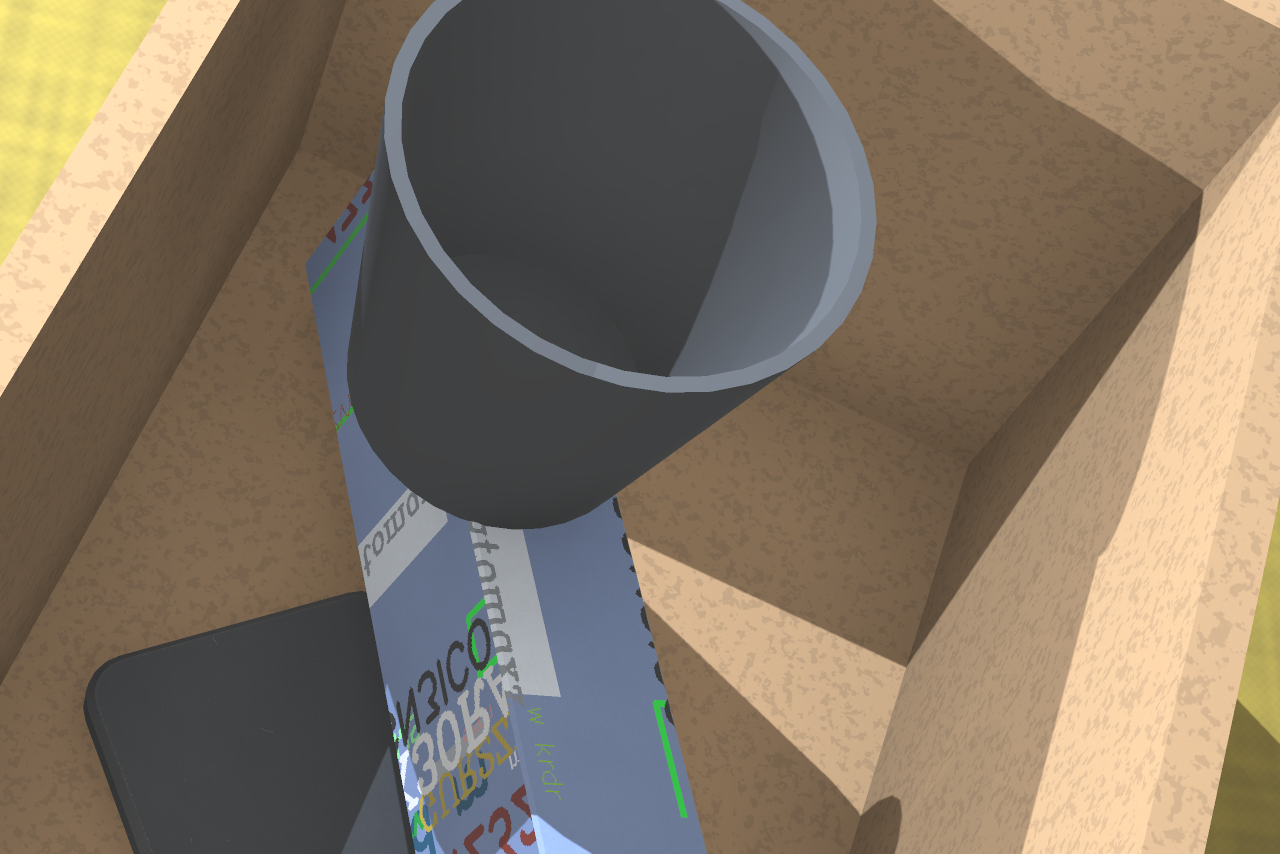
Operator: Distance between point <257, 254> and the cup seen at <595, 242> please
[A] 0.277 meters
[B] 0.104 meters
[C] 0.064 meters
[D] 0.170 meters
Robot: B
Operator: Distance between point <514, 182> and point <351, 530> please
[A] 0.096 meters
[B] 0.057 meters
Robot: A
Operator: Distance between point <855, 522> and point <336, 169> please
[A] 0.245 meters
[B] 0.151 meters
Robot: B
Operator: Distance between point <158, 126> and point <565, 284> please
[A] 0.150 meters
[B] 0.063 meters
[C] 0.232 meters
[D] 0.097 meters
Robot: A
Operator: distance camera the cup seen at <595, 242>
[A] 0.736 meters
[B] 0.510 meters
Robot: B
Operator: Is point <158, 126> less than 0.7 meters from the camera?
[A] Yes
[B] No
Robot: A
